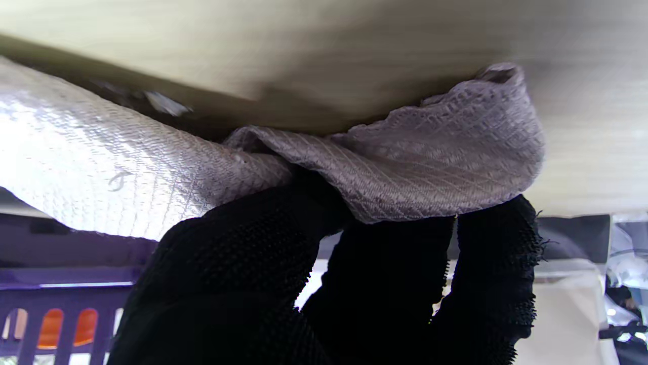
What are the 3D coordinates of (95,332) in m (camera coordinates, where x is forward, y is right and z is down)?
(0.184, -0.148, 0.097)

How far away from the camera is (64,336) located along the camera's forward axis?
0.586 ft

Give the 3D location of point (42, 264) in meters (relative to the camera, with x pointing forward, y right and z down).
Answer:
(0.174, -0.174, 0.049)

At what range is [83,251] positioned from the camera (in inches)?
7.32

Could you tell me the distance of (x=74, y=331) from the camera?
0.594 ft

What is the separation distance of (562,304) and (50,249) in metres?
0.821

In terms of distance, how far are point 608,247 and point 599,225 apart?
5.2 centimetres

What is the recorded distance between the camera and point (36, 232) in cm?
18.7

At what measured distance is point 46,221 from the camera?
0.195 meters

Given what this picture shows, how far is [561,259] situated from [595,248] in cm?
7.3

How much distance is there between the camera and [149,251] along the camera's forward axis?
0.653 ft

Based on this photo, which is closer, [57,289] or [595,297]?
[57,289]

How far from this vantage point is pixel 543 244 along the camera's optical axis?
607 millimetres

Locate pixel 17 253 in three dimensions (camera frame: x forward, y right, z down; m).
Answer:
(0.176, -0.192, 0.042)

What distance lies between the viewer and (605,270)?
58.6 centimetres

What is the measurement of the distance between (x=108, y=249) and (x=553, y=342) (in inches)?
29.62

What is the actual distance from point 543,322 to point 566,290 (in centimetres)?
9.8

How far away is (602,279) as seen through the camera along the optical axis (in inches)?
22.98

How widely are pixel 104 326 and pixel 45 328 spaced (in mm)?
38
